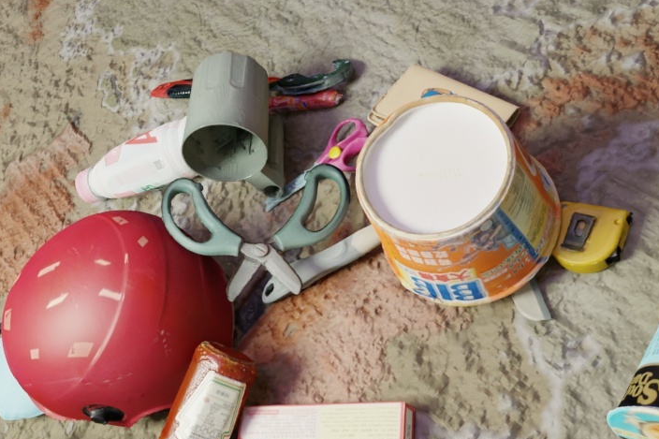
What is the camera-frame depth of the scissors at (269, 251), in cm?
79.8
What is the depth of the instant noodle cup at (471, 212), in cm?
67.3
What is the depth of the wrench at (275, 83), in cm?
96.2
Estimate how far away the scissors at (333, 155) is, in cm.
86.1
